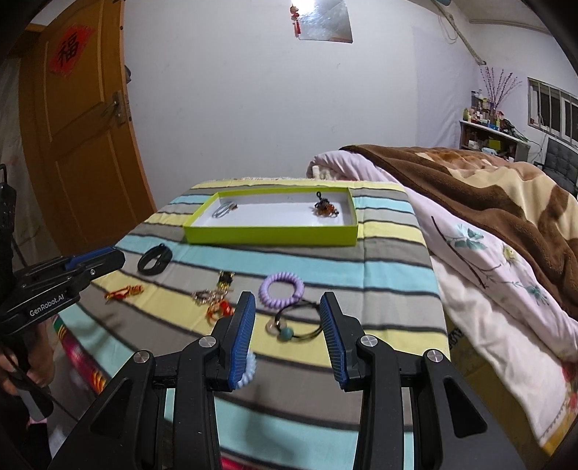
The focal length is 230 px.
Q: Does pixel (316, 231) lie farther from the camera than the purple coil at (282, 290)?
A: Yes.
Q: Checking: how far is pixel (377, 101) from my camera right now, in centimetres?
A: 137.1 cm.
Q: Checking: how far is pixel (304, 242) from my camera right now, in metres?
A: The depth is 0.326 m.
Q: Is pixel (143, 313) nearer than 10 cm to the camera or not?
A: No.
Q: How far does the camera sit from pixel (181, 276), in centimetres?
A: I'd estimate 29.7 cm.
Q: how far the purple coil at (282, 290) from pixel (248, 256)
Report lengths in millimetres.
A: I get 87 mm.
